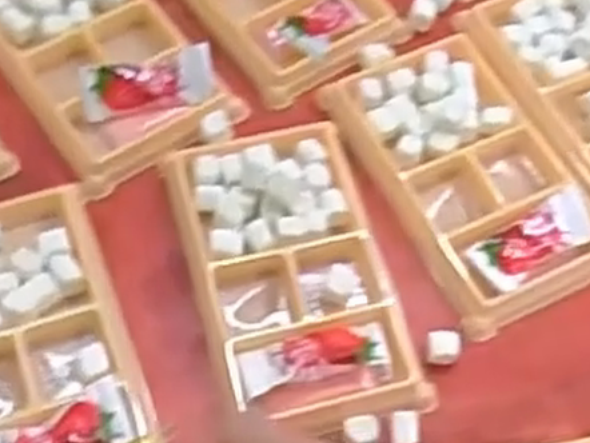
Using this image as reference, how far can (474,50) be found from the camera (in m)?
0.469

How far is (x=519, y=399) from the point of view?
0.398 m

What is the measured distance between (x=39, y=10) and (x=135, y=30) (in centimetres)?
4.5

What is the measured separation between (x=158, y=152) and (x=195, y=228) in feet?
0.149

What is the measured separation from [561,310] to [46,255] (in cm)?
21.3

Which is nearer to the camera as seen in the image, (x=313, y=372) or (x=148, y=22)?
(x=313, y=372)

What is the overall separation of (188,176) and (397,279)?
0.322 feet

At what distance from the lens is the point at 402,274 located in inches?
16.79

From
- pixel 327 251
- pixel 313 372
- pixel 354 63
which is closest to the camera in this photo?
pixel 313 372

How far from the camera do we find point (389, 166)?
43.8 centimetres

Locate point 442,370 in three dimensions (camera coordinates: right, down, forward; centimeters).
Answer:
(5.9, 6.0, 40.5)

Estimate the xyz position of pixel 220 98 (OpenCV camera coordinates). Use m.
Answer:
(-0.033, -0.055, 0.459)

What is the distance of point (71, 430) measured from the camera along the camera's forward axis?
373 mm

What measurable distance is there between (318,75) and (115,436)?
7.49 inches

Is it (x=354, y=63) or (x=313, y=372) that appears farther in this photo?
(x=354, y=63)

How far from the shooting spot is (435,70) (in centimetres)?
46.4

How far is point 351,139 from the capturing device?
0.450 metres

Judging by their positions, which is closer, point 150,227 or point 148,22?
point 150,227

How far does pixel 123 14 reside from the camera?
1.582 ft

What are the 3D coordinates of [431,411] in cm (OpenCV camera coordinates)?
(5.3, 7.4, 39.4)

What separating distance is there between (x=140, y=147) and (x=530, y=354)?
0.612 ft

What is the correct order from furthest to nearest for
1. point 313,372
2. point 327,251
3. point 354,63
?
point 354,63 > point 327,251 > point 313,372

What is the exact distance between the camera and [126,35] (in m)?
0.486
